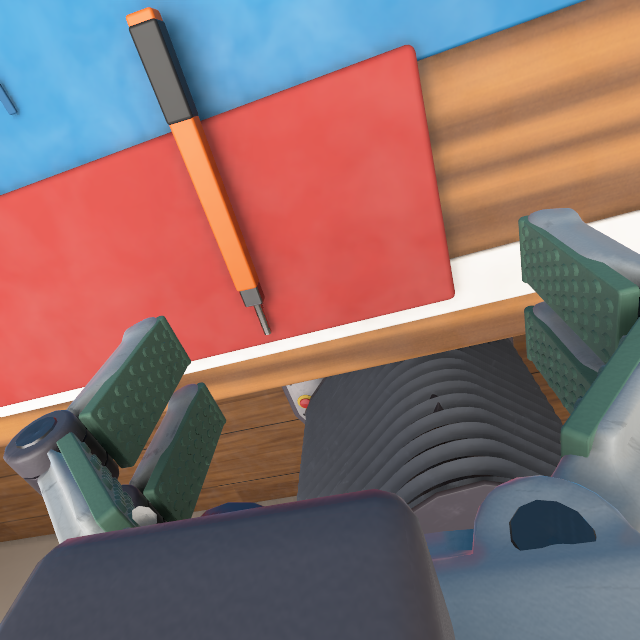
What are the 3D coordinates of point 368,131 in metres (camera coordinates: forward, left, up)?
(0.249, -0.030, 0.116)

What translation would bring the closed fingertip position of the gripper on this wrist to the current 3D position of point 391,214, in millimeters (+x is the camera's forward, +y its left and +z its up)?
(139, -39, 77)

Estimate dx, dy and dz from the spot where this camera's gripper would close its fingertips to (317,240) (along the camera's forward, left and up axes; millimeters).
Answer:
(151, 11, 62)

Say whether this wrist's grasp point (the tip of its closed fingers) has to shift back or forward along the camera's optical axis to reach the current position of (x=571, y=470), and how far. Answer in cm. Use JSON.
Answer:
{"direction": "back", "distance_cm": 8.1}

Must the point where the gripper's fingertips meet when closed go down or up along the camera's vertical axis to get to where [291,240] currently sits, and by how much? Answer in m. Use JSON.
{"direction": "up", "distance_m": 0.062}

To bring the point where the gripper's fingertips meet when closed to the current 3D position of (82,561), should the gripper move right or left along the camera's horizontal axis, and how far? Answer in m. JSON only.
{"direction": "left", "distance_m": 0.027}

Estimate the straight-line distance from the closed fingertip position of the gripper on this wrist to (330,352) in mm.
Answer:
220

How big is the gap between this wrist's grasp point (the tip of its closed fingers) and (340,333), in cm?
20.0

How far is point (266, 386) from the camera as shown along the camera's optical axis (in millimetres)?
378

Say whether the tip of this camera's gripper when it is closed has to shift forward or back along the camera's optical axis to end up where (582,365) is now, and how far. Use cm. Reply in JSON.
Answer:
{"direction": "back", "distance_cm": 3.5}

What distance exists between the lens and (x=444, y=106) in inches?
9.92

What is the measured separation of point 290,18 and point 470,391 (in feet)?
1.660

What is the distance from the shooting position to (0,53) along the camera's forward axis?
9.61 inches

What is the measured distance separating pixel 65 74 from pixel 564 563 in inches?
12.86

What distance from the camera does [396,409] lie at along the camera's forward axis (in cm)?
61.4

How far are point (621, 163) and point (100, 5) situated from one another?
1.092ft

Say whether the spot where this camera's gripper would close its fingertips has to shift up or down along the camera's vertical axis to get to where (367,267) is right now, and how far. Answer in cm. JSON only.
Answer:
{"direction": "up", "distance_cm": 4.4}

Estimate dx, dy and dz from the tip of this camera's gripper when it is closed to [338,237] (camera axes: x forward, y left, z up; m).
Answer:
(0.149, -0.004, 0.064)

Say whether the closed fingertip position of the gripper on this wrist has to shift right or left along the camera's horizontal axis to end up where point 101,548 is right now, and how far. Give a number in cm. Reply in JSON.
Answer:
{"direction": "left", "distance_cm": 2.6}

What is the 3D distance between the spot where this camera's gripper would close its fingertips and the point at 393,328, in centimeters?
20.9
